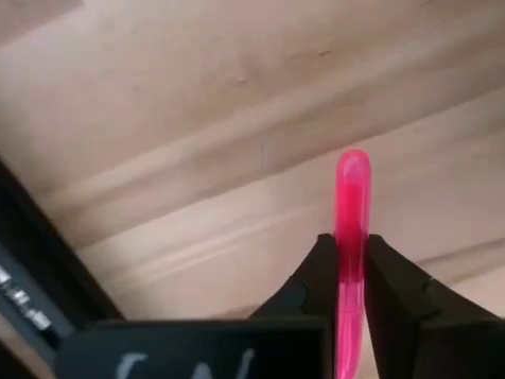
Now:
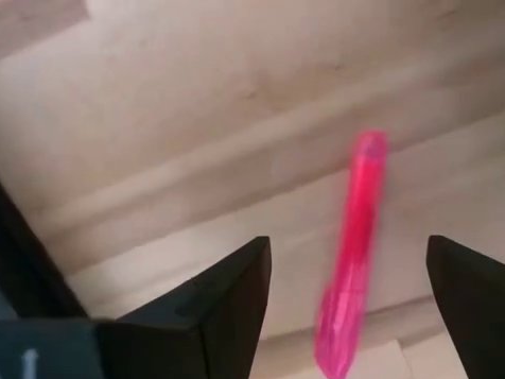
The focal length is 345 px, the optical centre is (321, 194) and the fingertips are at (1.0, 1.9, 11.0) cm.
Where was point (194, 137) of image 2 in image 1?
[188, 122]
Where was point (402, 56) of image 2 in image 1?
[388, 43]
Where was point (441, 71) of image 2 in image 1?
[425, 58]
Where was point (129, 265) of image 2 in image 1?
[135, 240]
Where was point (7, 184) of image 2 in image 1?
[12, 165]
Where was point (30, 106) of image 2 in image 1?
[28, 93]
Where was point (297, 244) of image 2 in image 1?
[290, 218]
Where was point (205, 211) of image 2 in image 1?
[201, 191]
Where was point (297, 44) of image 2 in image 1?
[285, 32]
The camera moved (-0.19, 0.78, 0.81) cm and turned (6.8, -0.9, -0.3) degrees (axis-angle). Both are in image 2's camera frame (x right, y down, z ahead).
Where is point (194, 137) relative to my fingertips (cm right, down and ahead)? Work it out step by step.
Match in image 1: (188, 122)
Lens distortion: small
With the camera's turn undone = (188, 122) rotated by (-6.8, 0.9, 0.3) degrees = (197, 164)
Disparity in y = 164 − 137 = 27 px
Pixels from centre = 164 − 194 = -30 px
Depth = (focal length × move down − pixels from centre × move ahead) / disparity = (345 × 0.78 − (-30) × 0.81) / 27 = (269.1 − (-24.3)) / 27 = 293.4 / 27 = 10.9 cm
Right of the camera = (x − centre x) × depth / focal length = (194 − 321) × 10.9 / 345 = -4.0 cm
Down from the camera = (y − centre y) × depth / focal length = (137 − 194) × 10.9 / 345 = -1.8 cm
Offset = (right, down, depth) − fingertips = (-4.0, -1.8, 10.9) − (1.0, 1.9, 11.0) = (-5.0, -3.7, -0.1) cm
Between the fingers? no
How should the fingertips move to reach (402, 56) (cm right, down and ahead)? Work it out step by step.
Match in image 1: (388, 43)
Lens distortion: small
With the camera's turn undone = (388, 43) rotated by (-6.8, 0.9, 0.3) degrees = (391, 90)
Disparity in y = 90 − 56 = 34 px
Pixels from centre = 90 − 194 = -104 px
Depth = (focal length × move down − pixels from centre × move ahead) / disparity = (345 × 0.78 − (-104) × 0.81) / 34 = (269.1 − (-84.24)) / 34 = 353.34 / 34 = 10.4 cm
Right of the camera = (x − centre x) × depth / focal length = (402 − 321) × 10.4 / 345 = 2.4 cm
Down from the camera = (y − centre y) × depth / focal length = (56 − 194) × 10.4 / 345 = -4.2 cm
Offset = (right, down, depth) − fingertips = (2.4, -4.2, 10.4) − (1.0, 1.9, 11.0) = (1.4, -6.1, -0.6) cm
Between the fingers? no
